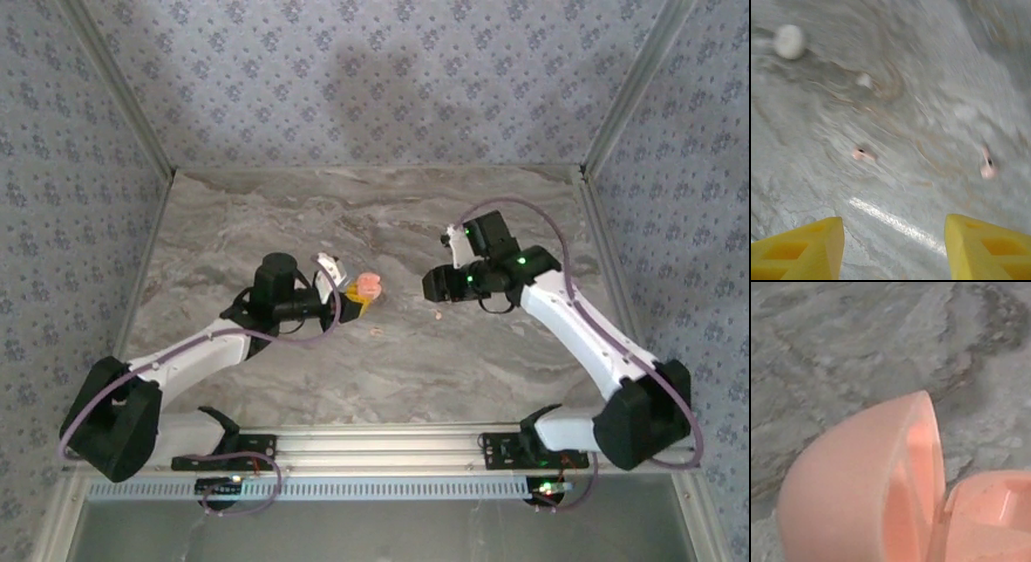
**Question:** How far away does point (887, 535) sit from the point where this was shot? Answer in centimeters.
**Answer:** About 6.7 cm.

**Question:** Depth of point (768, 296) from the viewer? Answer in centimeters.
**Answer:** About 49.7 cm.

**Question:** Distance from point (764, 547) to point (874, 384)? Answer in centimeters.
**Answer:** About 15.1 cm.

**Question:** What depth does the camera see point (788, 315) at? Answer in centimeters.
**Answer:** About 47.8 cm.

**Question:** Quick one: depth of point (967, 438)? Answer in centimeters.
**Answer:** About 37.5 cm.

**Question:** Of the two, point (1025, 527) and point (764, 547), which is closest to the camera?
**Answer:** Point (1025, 527).

**Question:** Tell me the distance from the viewpoint to point (874, 384). Answer in centimeters.
**Answer:** About 41.6 cm.

